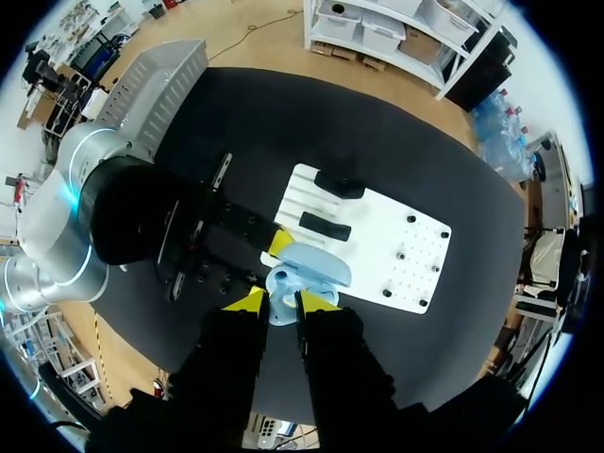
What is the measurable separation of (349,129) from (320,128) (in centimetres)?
5.0

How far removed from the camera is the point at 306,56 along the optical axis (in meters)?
1.157

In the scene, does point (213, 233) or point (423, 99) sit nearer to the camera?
point (213, 233)

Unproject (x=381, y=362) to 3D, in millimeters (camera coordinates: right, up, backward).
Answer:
(166, -258, -264)

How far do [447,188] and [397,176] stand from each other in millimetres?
118

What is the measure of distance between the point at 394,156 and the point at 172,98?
1.408 feet

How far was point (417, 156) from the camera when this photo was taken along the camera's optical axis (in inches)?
11.46

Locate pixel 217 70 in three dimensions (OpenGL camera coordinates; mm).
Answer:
(-160, 332, -328)

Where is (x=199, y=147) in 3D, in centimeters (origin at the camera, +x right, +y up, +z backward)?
(-15.9, 12.8, -31.0)

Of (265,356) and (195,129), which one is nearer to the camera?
(265,356)

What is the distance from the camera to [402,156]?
0.960 feet

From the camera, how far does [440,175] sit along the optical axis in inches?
11.27

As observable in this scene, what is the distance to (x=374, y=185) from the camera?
0.955ft

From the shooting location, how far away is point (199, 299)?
0.944 feet

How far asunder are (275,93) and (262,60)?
1333 mm

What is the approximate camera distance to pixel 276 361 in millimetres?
274

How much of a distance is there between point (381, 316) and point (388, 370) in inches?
5.18

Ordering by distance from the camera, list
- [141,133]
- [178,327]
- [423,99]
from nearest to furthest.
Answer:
[141,133], [178,327], [423,99]

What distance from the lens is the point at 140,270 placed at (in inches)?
11.63

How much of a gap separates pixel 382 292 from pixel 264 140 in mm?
304

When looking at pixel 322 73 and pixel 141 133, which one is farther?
pixel 322 73

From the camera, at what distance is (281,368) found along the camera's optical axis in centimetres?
27.3

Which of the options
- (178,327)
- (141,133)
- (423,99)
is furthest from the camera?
(423,99)
